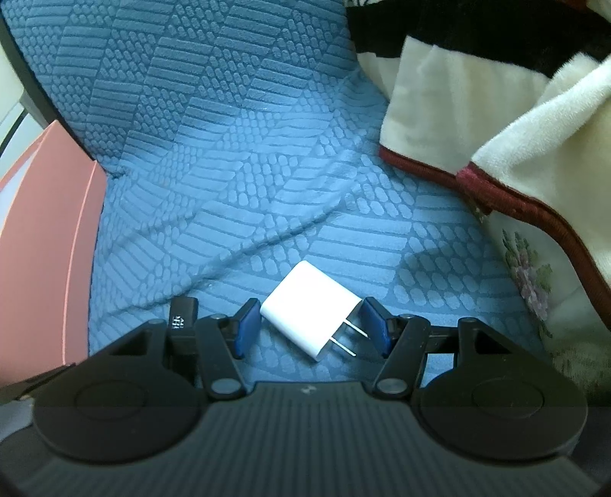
> Where along the depth axis is point x=286, y=271, counting from the camera? In metres, please.
Its depth is about 0.193 metres.
> Length of the straight line joining point x=131, y=194 and point x=214, y=55? In metres, please.
approx 0.177 metres
> What is the Euclidean distance between point x=286, y=271 and point x=282, y=203? In metres, please.
It's about 0.058 metres.
> Camera-wise, point x=105, y=85 or point x=521, y=108, which is closer?
Point x=521, y=108.
> From where this photo was taken, how far away is point x=131, y=194? In metres, please.
It's 0.275 metres away.
> how far away is point x=214, y=55 from the camera in this shot
In metres, please.
About 0.245 metres.
> Could you figure out which of point x=282, y=203 and point x=529, y=338 is farther away?
The more distant is point x=282, y=203.
